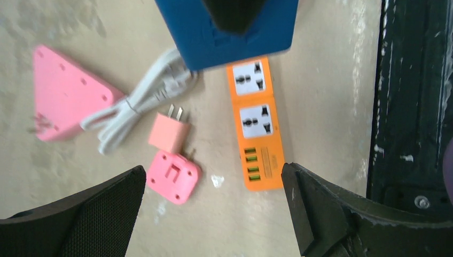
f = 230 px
**A cursor meant for the pink adapter at 72,93 was placed on the small pink plug at 173,172 by mistake. Which direction, as seen in this photo, corrects it: right or left?
A: left B: right**
A

**Suppose the photo is turned upside down. Does the small pink plug at 173,172 end up nearer the top than the power strip at 249,72?
A: yes B: no**
A

**If the photo is rotated 90 degrees clockwise, which ends up farther right: the small pink plug at 173,172 or the power strip at 249,72?
A: the power strip B: the small pink plug**
A

**If x runs from the photo's left edge rightward, is the pink adapter at 72,93's x minus the small pink plug at 173,172's x negative?
A: no B: yes**
B

